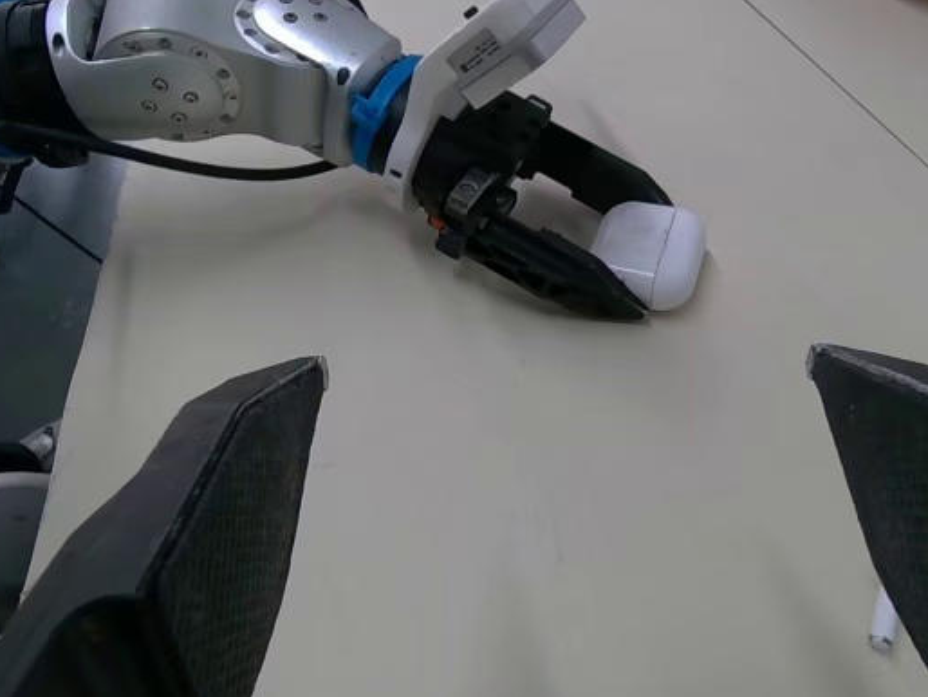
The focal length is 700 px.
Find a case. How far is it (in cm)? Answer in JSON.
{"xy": [650, 253], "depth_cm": 29.6}
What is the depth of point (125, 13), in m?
0.278
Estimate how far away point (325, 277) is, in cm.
32.2
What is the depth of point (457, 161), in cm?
28.4
